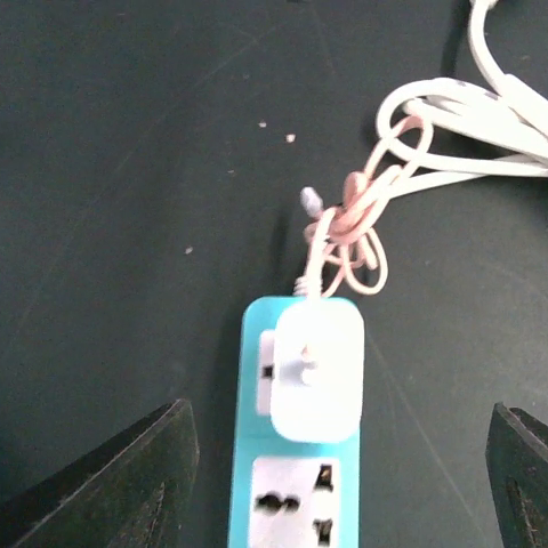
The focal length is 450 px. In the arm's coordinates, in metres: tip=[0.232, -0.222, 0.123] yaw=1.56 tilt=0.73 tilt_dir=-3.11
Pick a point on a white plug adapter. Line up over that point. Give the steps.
White plug adapter: pixel (320, 331)
Where the gripper would land: (349, 425)
Gap right in the image: about -0.009 m
Gap up in the image: about 0.028 m
Image right, in the arm's axes = (cos(yaw), sin(yaw)) = (cos(1.56), sin(1.56)) = (0.011, 1.000)
Image up, in the arm's axes = (-sin(yaw), cos(yaw)) = (-1.000, 0.011)
Move = gap right * image right + gap up * image up = -0.009 * (0.011, 1.000) + 0.028 * (-1.000, 0.011) = (-0.028, -0.009) m
Target = tip + move = (0.232, -0.222) + (-0.028, -0.009) = (0.204, -0.231) m
Length of the move = sqrt((-0.028)^2 + (-0.009)^2) = 0.029 m
Lined up already (within 0.02 m)? 0.029 >= 0.02, so no
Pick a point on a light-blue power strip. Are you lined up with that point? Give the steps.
Light-blue power strip: pixel (256, 438)
Where the gripper would land: (349, 425)
Gap right in the image: about -0.039 m
Gap up in the image: about -0.007 m
Image right, in the arm's axes = (cos(yaw), sin(yaw)) = (cos(1.56), sin(1.56)) = (0.011, 1.000)
Image up, in the arm's axes = (-sin(yaw), cos(yaw)) = (-1.000, 0.011)
Move = gap right * image right + gap up * image up = -0.039 * (0.011, 1.000) + (-0.007) * (-1.000, 0.011) = (0.007, -0.039) m
Target = tip + move = (0.232, -0.222) + (0.007, -0.039) = (0.239, -0.261) m
Length of the move = sqrt(0.007^2 + (-0.039)^2) = 0.040 m
Lined up (within 0.02 m)? 0.040 >= 0.02, so no
